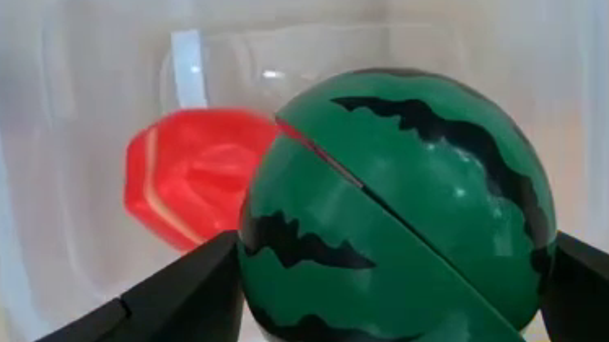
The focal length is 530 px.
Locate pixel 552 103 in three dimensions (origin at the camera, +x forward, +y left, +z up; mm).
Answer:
(211, -103, 28)

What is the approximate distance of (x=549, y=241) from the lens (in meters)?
0.09

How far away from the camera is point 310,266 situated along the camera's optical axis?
0.267ft

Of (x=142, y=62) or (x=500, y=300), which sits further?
(x=142, y=62)

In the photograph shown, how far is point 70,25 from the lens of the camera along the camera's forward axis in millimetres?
222

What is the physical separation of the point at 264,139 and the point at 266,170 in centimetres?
9.0

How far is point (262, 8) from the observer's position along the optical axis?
0.705 ft

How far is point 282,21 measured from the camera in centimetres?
21.6

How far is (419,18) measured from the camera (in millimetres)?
210

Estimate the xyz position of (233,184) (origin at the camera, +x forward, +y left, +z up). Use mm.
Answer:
(176, 23, -4)

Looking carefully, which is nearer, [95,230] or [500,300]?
[500,300]

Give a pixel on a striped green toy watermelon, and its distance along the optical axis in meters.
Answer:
(393, 256), 0.078 meters

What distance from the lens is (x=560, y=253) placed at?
92 mm

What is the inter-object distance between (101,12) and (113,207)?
0.270 ft

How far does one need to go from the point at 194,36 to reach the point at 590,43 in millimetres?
162

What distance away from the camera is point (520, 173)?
0.270 ft

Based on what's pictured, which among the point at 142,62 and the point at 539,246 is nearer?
the point at 539,246

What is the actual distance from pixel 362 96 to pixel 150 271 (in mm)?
183
